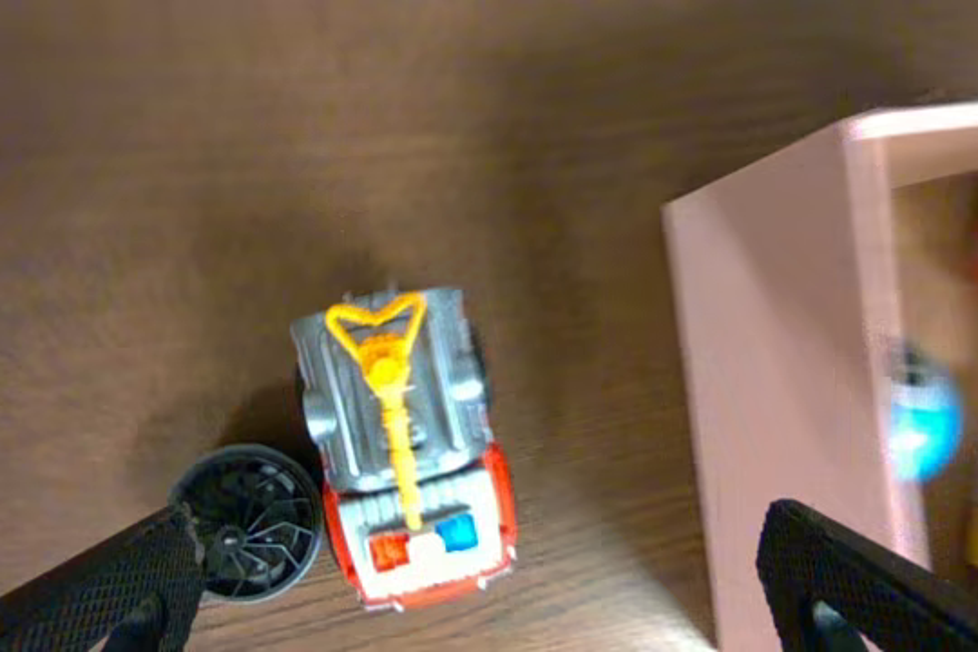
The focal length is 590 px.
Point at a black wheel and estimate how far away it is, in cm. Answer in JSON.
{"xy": [250, 495], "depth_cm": 19.8}
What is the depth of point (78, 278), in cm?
21.3
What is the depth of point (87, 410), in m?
0.21
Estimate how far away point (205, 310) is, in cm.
21.9
